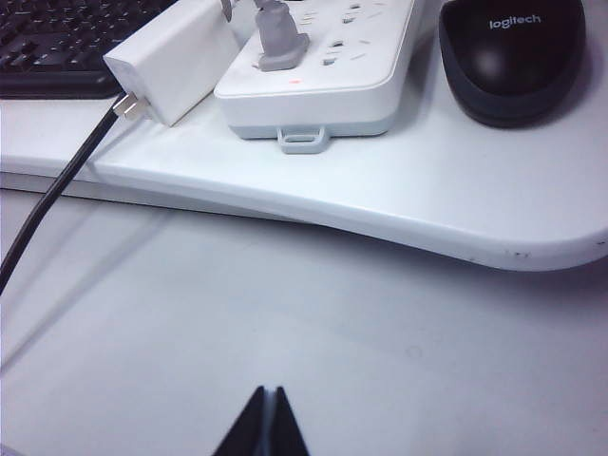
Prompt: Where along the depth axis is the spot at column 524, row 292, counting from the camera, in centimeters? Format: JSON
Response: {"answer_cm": 20}

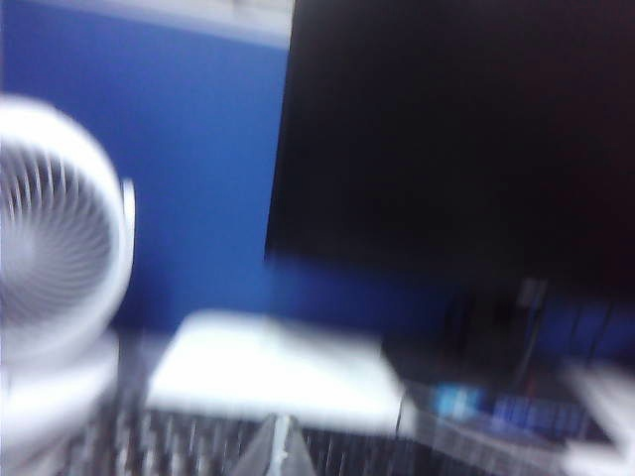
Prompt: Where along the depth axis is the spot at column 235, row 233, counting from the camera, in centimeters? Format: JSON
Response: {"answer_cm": 64}

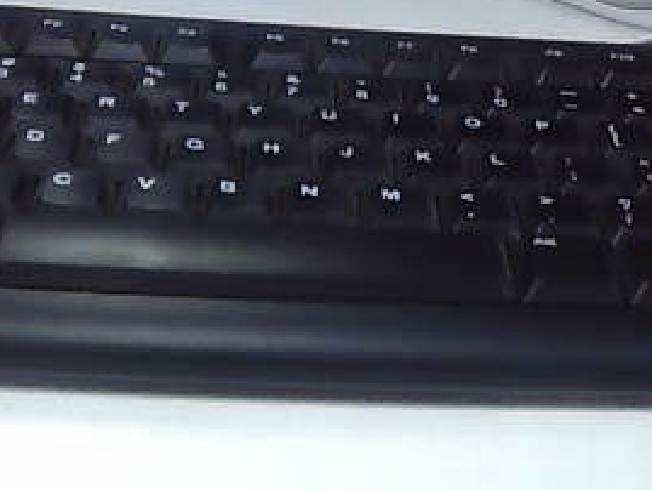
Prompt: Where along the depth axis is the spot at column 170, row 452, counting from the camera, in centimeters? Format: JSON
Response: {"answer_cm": 22}

